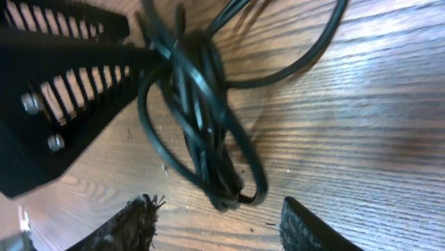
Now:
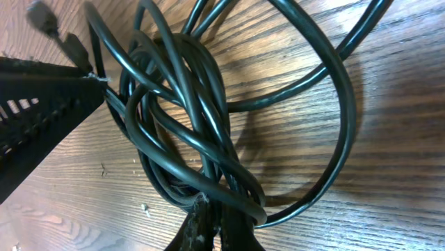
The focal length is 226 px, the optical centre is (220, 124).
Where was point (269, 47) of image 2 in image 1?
[289, 44]
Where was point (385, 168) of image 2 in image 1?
[361, 138]
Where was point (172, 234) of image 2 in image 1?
[186, 191]
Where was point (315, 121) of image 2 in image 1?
[316, 102]
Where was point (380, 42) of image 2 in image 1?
[368, 48]
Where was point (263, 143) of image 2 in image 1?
[274, 116]
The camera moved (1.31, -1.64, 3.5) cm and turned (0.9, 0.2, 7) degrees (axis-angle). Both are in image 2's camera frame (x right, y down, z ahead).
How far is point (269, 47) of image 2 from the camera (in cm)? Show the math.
Same point in image 1: (289, 44)
Lens distortion: small
Without the rotation = (289, 44) rotated by (-0.9, -0.2, -7) degrees = (278, 40)
Parallax in x = 278 - 269 = 9 px, too small to triangulate
Depth ≈ 10.1 cm
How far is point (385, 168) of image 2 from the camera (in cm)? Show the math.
Same point in image 1: (361, 138)
Lens distortion: small
Without the rotation = (361, 138) rotated by (-0.9, -0.2, -7) degrees = (361, 124)
Parallax in y = 124 - 168 = -44 px
Pixels from centre = 124 - 124 = 0 px
Depth = (focal length · move down - pixels from centre · move ahead) / parallax = (226 · (-1.64) - 0 · 3.5) / (-44) = (-370.64 - 0) / (-44) = -370.64 / (-44) = 8.4 cm
